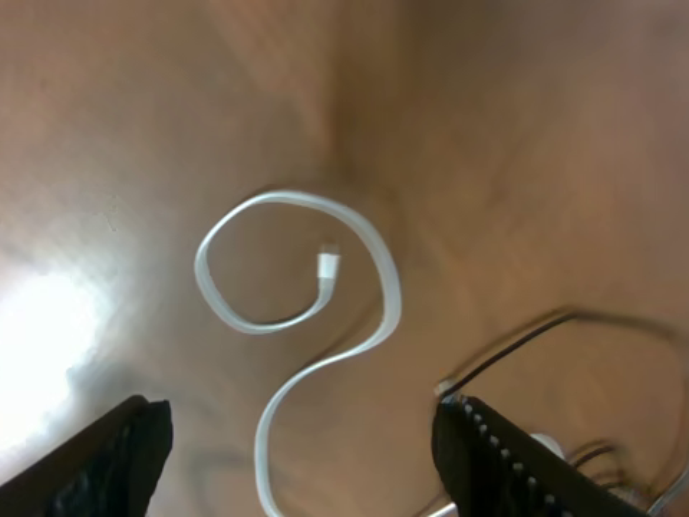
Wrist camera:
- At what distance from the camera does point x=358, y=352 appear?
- approximately 33.9 centimeters
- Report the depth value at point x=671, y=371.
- approximately 41.8 centimeters
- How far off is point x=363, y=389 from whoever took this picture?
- approximately 34.5 centimeters
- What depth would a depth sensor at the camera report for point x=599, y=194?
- approximately 37.0 centimeters
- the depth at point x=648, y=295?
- approximately 39.8 centimeters
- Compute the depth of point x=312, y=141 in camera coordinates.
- approximately 30.6 centimeters
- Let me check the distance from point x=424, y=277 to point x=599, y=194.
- approximately 15.2 centimeters
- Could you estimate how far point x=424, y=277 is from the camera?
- approximately 34.3 centimeters
